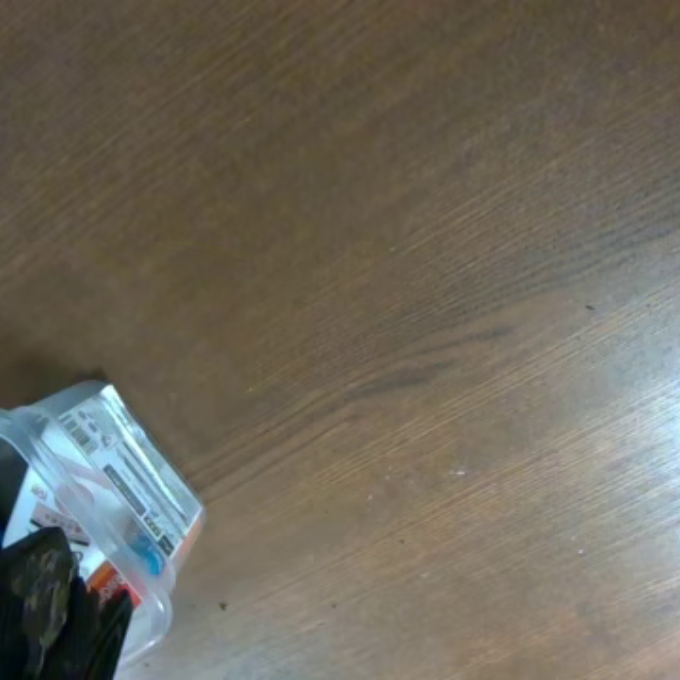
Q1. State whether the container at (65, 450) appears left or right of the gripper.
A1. Left.

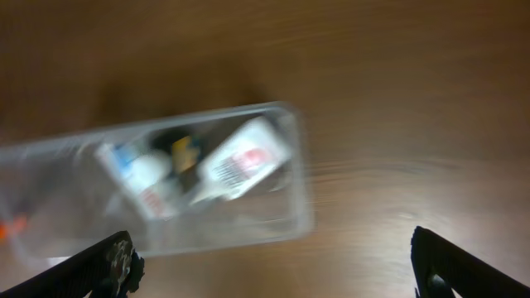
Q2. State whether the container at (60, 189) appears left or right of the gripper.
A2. Left.

